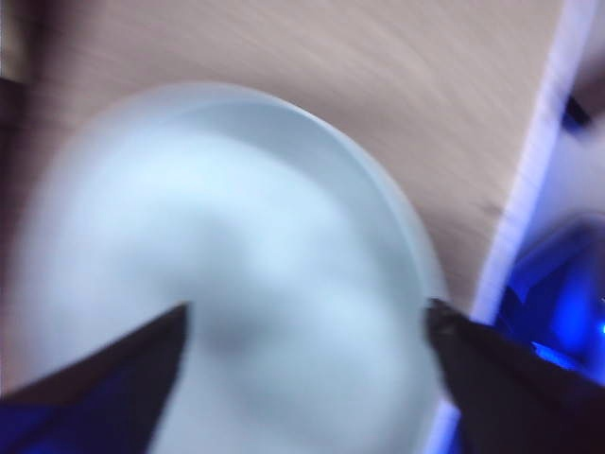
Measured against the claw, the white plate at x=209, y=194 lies left.
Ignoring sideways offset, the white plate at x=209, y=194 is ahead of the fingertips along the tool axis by 88 mm.
